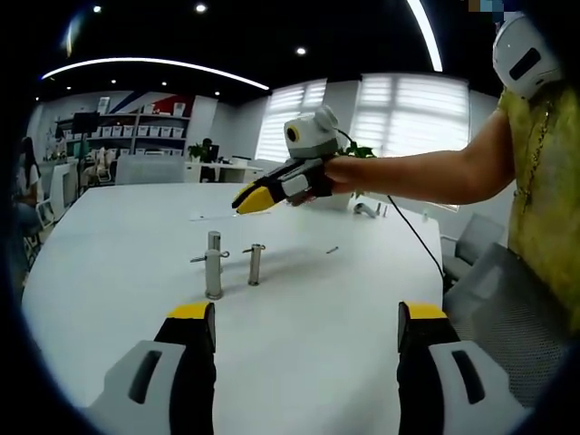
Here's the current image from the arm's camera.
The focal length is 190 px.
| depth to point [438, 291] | 12.5 in |
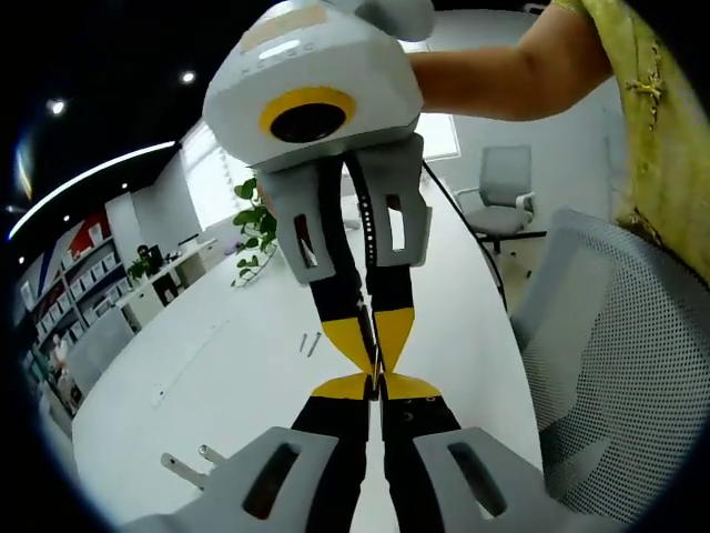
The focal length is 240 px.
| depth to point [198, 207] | 124.2 in |
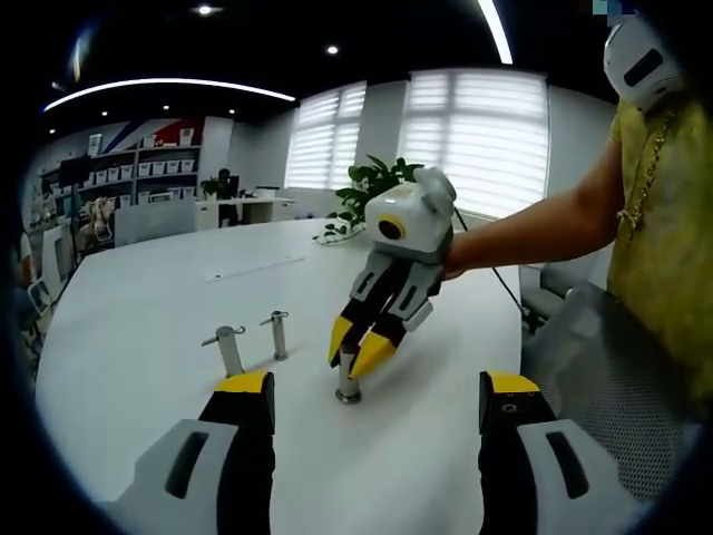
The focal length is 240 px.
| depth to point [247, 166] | 183.1 in |
